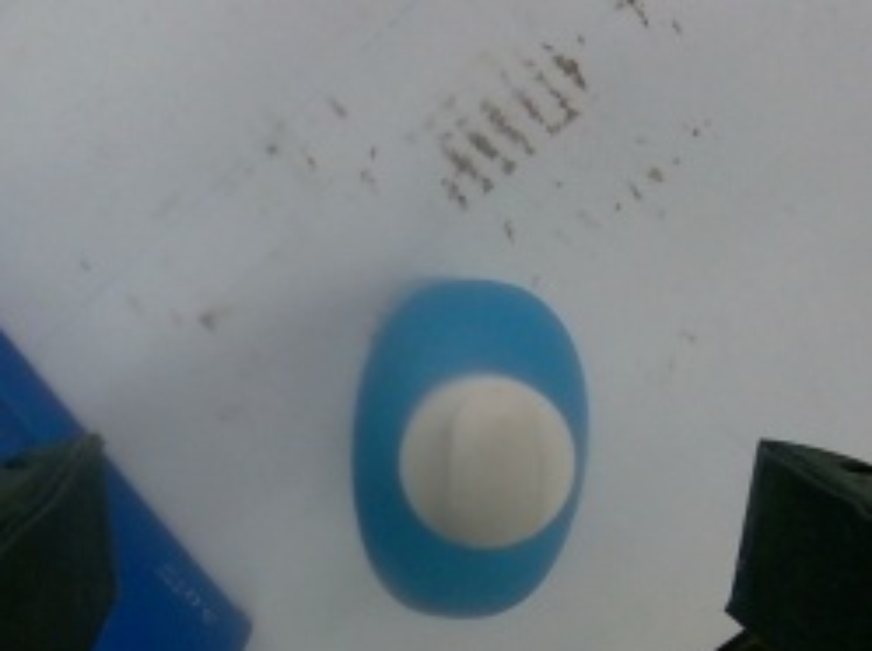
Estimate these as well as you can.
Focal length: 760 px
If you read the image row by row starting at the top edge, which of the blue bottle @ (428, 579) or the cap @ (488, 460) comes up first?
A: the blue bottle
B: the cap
B

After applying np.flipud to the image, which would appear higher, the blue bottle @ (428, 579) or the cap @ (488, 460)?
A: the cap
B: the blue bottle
B

